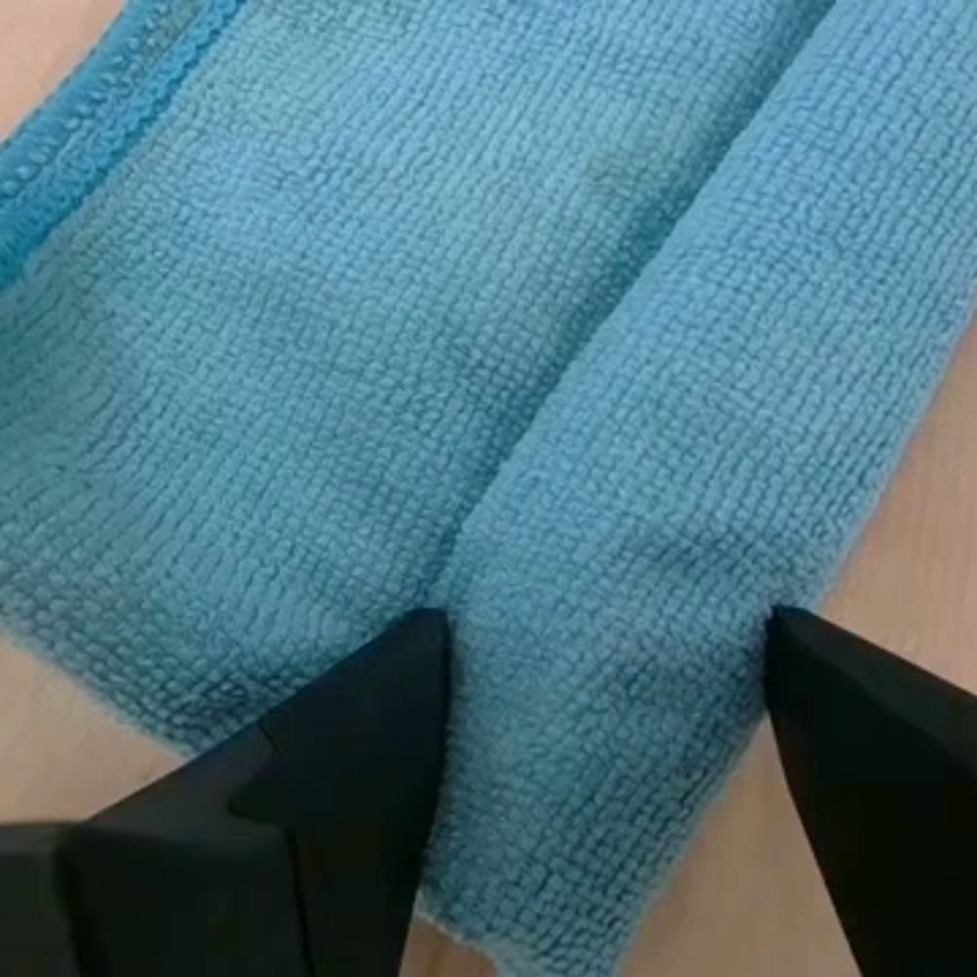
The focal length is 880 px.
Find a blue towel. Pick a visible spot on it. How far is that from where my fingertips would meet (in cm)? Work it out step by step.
Where the fingertips would meet: at (599, 651), depth ≈ 11.0 cm
Blue towel: at (435, 299), depth ≈ 11.7 cm
Ahead = object depth - fingertip depth = 11.7 - 11.0 = 0.7 cm
Right of the fingertips ≈ -2.1 cm
Down from the fingertips ≈ -4.5 cm
Total distance = √(ahead² + right² + down²) = √(0.7² + (-2.1)² + (-4.5)²) = 5.0 cm
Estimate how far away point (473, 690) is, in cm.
10.4
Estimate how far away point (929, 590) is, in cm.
11.6
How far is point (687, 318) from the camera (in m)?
0.109
